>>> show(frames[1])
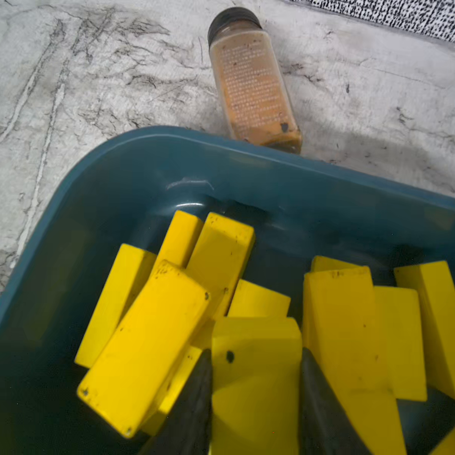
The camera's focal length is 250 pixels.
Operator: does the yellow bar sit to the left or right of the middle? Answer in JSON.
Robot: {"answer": "left"}
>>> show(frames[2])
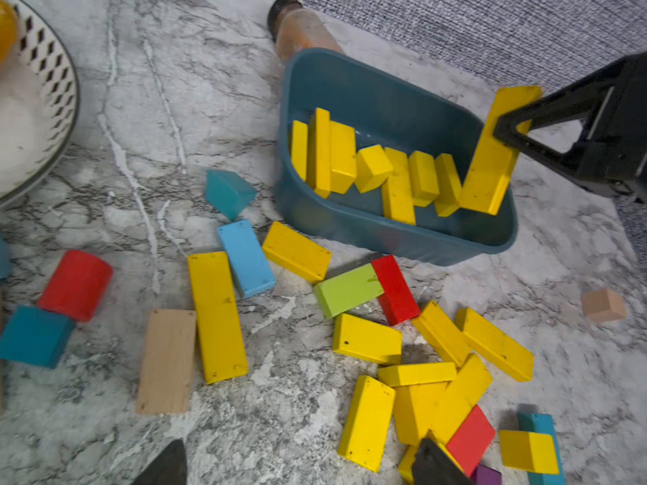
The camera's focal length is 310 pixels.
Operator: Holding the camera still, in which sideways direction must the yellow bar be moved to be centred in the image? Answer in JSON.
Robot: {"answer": "right"}
